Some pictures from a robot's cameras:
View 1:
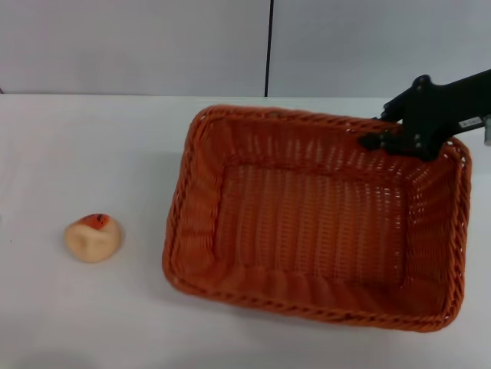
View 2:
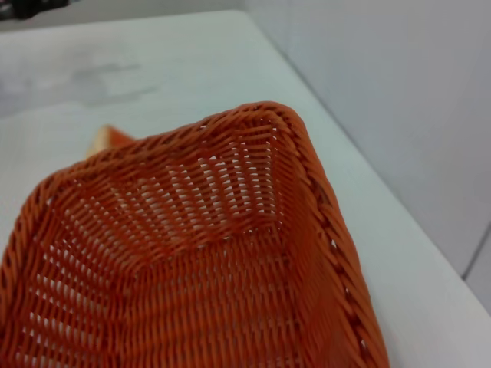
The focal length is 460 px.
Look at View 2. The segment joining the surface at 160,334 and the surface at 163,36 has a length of 50.1 cm.
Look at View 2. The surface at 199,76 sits 63.1 cm from the camera.
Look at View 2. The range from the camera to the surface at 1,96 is 58.2 cm.
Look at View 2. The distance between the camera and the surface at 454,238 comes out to 39.2 cm.
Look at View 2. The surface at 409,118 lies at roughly 41.8 cm from the camera.
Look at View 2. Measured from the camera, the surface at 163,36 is 71.5 cm away.
